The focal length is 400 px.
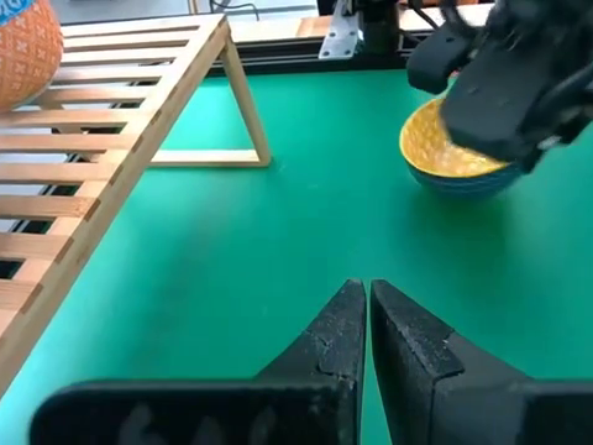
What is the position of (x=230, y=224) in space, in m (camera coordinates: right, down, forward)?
(-0.069, 0.002, 0.430)

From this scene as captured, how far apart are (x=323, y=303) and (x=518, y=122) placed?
21.4cm

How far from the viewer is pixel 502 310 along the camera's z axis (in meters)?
0.31

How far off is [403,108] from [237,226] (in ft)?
0.83

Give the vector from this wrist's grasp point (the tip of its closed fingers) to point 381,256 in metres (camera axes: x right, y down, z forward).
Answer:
(0.059, 0.011, 0.259)

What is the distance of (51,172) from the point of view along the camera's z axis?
252 mm

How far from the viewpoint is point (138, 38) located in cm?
35.6

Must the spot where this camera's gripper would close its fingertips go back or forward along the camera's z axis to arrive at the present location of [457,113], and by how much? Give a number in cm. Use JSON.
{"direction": "forward", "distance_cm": 11.8}

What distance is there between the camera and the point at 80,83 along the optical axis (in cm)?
32.9

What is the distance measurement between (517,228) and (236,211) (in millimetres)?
282

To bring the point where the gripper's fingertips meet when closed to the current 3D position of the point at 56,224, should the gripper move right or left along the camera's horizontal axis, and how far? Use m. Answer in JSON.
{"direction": "left", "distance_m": 0.146}

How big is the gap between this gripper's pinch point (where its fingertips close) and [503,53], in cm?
19.3

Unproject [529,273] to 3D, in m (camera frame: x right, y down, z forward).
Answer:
(0.199, 0.044, 0.324)

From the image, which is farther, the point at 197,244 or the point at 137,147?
the point at 197,244

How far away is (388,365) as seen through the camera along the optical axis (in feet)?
0.27

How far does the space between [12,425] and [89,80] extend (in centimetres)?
28.8

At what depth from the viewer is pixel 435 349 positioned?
0.212 feet

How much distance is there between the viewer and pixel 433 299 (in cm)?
33.1

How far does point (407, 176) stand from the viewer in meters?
0.42

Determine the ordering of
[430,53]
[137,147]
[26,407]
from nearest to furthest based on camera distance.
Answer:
[137,147] → [430,53] → [26,407]

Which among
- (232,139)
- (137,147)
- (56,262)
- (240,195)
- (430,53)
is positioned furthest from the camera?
(232,139)

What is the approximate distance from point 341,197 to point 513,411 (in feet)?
1.27

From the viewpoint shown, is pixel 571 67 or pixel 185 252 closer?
pixel 571 67

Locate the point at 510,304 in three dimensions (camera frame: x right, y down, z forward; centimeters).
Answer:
(17.6, 6.7, 31.2)

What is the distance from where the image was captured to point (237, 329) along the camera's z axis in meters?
0.35

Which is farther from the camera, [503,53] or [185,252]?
[185,252]

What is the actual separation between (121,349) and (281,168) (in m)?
0.24
